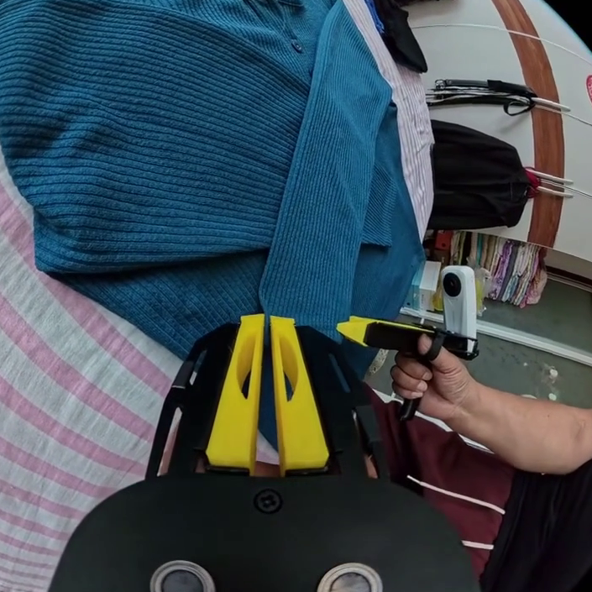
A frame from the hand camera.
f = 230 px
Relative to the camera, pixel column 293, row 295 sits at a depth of 0.21m.
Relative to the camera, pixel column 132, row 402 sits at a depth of 0.12m.
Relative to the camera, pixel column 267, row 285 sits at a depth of 0.19m.
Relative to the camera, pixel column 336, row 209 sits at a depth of 0.24m.
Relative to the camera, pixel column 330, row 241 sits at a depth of 0.24m.
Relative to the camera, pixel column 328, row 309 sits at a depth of 0.24m.
